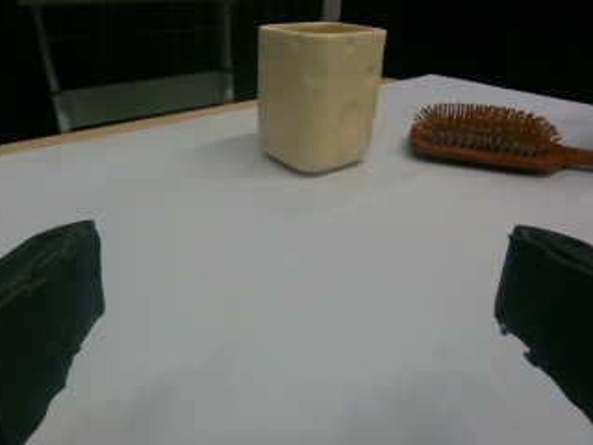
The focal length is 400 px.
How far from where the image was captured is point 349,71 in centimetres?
31.0

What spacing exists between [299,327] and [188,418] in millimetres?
67

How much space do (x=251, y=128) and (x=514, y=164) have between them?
26.1 centimetres

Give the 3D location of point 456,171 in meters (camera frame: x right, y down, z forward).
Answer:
(0.141, -0.045, 0.370)

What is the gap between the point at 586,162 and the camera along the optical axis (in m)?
0.378

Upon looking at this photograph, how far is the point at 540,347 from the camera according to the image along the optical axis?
8.7 centimetres

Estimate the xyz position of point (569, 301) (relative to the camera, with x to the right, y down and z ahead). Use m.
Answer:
(0.051, 0.015, 0.079)

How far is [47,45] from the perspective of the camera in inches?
55.13

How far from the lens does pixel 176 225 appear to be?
0.888 ft

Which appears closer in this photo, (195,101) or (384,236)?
(384,236)

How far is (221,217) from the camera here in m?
0.282

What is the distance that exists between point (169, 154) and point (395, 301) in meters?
0.261

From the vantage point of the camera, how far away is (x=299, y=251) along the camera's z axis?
9.95 inches

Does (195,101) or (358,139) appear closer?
(358,139)

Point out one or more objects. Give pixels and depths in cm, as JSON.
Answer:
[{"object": "cup", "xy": [317, 95], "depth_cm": 30.7}]

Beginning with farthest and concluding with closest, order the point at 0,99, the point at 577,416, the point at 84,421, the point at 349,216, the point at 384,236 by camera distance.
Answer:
the point at 0,99
the point at 349,216
the point at 384,236
the point at 577,416
the point at 84,421

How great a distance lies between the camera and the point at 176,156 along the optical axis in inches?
14.71

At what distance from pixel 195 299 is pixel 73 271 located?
13.6 centimetres
